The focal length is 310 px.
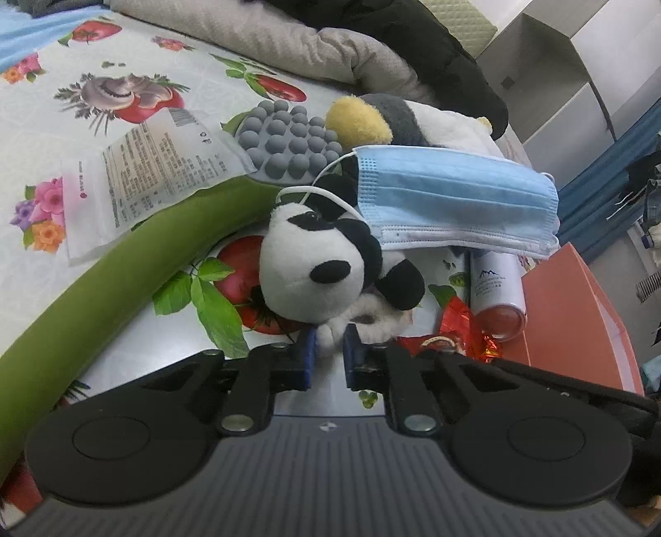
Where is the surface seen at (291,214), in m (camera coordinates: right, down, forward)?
(-0.019, -0.023, 0.153)

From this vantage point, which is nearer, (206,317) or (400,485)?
(400,485)

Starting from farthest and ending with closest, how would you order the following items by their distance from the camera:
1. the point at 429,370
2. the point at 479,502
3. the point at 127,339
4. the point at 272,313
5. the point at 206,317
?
the point at 272,313, the point at 206,317, the point at 127,339, the point at 429,370, the point at 479,502

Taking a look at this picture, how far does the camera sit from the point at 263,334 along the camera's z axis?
16.6 cm

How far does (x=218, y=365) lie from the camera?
87mm

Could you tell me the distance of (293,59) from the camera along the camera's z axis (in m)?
0.35

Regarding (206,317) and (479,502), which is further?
(206,317)

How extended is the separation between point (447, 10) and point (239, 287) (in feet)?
6.27

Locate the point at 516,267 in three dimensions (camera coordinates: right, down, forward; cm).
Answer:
(20.7, 0.8, 29.8)

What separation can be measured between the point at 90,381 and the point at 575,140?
2423mm

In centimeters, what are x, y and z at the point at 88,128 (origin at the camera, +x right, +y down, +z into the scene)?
(-17.7, -9.7, 16.0)

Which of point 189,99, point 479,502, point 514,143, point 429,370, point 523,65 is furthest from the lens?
point 523,65

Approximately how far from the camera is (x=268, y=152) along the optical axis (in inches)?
7.36

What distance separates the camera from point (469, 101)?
408 millimetres

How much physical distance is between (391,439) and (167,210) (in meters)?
0.14

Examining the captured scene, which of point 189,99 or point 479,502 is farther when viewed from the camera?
point 189,99

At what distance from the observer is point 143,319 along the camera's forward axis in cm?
13.2

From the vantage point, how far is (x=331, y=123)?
237mm

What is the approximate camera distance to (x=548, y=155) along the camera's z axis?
1.62 m

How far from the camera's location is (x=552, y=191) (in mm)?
206

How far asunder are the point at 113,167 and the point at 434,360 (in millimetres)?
192

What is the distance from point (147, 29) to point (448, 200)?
0.40m

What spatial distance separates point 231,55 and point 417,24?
0.28 meters
